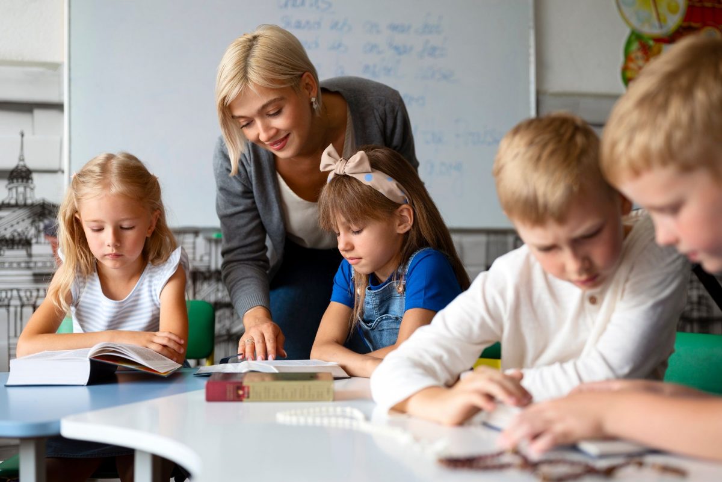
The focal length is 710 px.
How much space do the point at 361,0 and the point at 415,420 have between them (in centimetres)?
248

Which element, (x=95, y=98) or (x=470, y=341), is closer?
(x=470, y=341)

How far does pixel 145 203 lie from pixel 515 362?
3.45 feet

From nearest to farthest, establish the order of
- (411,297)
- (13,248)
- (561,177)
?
(561,177) < (411,297) < (13,248)

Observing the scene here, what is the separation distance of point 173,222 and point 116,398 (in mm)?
1837

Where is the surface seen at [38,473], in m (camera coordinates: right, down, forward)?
(-0.47, 0.34, 1.04)

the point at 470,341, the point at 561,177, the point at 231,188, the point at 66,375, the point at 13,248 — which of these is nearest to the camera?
the point at 561,177

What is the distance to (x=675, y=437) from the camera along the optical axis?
666 millimetres

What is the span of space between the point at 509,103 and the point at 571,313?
2.35 metres

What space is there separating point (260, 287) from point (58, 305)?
0.51m

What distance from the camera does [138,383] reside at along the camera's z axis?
4.21 feet

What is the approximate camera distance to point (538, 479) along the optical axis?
63cm

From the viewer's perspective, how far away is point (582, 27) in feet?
11.0

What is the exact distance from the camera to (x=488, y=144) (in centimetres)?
319

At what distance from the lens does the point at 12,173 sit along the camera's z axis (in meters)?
2.76

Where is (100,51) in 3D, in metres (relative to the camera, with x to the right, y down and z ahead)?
(-1.03, -0.75, 2.79)

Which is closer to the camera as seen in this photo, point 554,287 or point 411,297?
point 554,287

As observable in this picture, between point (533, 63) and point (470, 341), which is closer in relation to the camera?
point (470, 341)

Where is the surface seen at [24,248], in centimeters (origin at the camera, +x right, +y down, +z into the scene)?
(-132, 3, 278)

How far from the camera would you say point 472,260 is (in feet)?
10.4

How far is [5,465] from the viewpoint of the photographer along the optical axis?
1.33 meters

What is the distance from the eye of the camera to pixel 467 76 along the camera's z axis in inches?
125

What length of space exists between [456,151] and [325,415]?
2.36 meters
